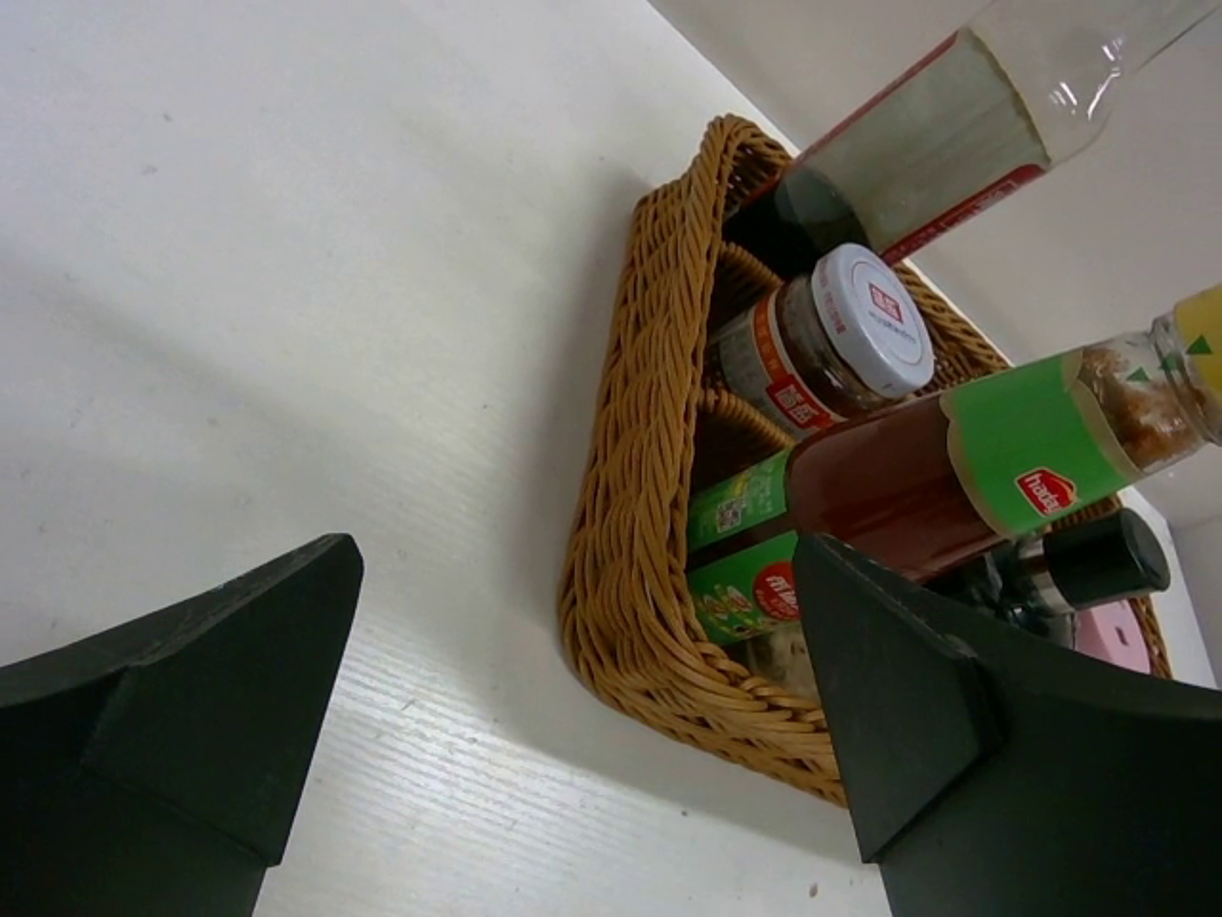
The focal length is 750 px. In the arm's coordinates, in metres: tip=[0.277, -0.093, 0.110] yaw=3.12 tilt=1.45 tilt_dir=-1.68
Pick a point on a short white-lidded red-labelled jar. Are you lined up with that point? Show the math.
Short white-lidded red-labelled jar: pixel (833, 344)
Spot straight below the gripper: (369, 663)
Gap right in the image ≈ 0.113 m
Gap up in the image ≈ 0.111 m
Image right, in the arm's axes = (cos(yaw), sin(yaw)) = (cos(3.12), sin(3.12)) = (-1.000, 0.022)
Image up, in the arm's axes = (-sin(yaw), cos(yaw)) = (-0.022, -1.000)
Move = gap right × image right + gap up × image up = 0.113 × (-1.000, 0.022) + 0.111 × (-0.022, -1.000) = (-0.115, -0.109) m
New position = tip + move = (0.277, -0.093) + (-0.115, -0.109) = (0.162, -0.202) m
Distance to move = √((-0.115)² + (-0.109)²) = 0.158 m
Lined up (within 0.02 m)? 0.158 ≥ 0.02, so no
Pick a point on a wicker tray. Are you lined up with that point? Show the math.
Wicker tray: pixel (673, 434)
Spot straight below the gripper: (369, 663)
Gap right in the image ≈ 0.062 m
Gap up in the image ≈ 0.070 m
Image right, in the arm's axes = (cos(yaw), sin(yaw)) = (cos(3.12), sin(3.12)) = (-1.000, 0.022)
Image up, in the arm's axes = (-sin(yaw), cos(yaw)) = (-0.022, -1.000)
Move = gap right × image right + gap up × image up = 0.062 × (-1.000, 0.022) + 0.070 × (-0.022, -1.000) = (-0.064, -0.069) m
New position = tip + move = (0.277, -0.093) + (-0.064, -0.069) = (0.213, -0.162) m
Distance to move = √((-0.064)² + (-0.069)²) = 0.094 m
Lined up (within 0.02 m)? 0.094 ≥ 0.02, so no
